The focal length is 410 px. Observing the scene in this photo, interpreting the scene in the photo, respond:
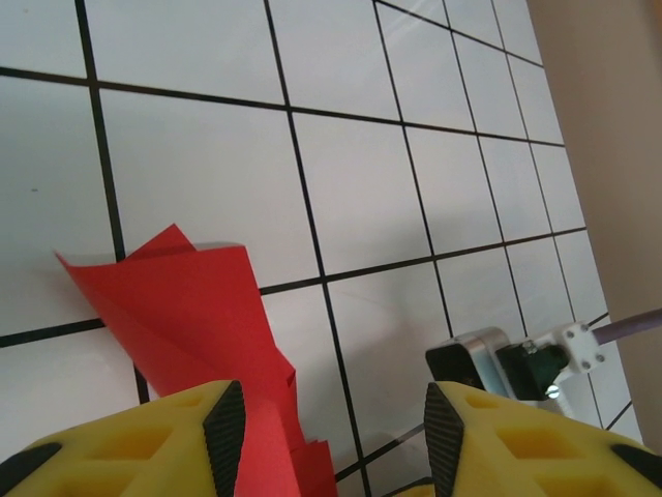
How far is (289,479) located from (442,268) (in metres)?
0.173

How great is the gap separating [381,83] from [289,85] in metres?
0.084

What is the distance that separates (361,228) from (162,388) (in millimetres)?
141

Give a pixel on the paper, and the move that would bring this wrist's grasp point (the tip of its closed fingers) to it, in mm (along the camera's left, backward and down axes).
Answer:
[186, 300], offset (63, -82, -13)

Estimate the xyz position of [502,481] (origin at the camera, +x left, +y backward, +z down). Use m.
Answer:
(-0.024, -0.056, 0.032)

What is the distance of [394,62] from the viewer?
307 mm

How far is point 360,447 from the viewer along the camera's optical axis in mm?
220

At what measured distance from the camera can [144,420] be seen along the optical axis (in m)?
0.072

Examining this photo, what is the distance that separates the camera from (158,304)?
16.9 cm

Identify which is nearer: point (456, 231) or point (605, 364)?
point (456, 231)

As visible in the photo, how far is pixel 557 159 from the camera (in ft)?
1.514

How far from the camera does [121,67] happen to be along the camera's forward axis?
181 millimetres

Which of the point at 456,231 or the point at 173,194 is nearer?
the point at 173,194

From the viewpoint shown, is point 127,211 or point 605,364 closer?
point 127,211

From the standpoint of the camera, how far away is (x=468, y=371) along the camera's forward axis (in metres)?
0.183

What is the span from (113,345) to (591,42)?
1.998ft

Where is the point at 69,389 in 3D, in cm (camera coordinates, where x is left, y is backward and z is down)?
(9.4, -14.7, 5.0)

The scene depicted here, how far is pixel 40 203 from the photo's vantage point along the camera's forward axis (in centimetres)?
15.3
